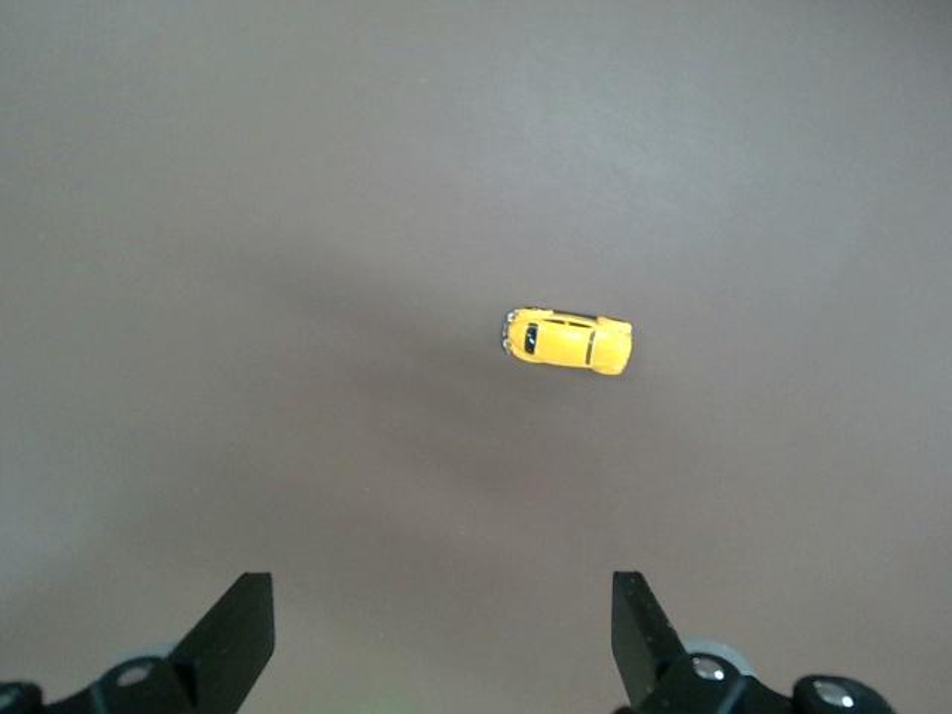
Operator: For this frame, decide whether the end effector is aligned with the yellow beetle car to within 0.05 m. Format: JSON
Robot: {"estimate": false}
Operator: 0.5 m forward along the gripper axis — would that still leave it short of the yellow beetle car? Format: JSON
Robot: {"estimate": false}
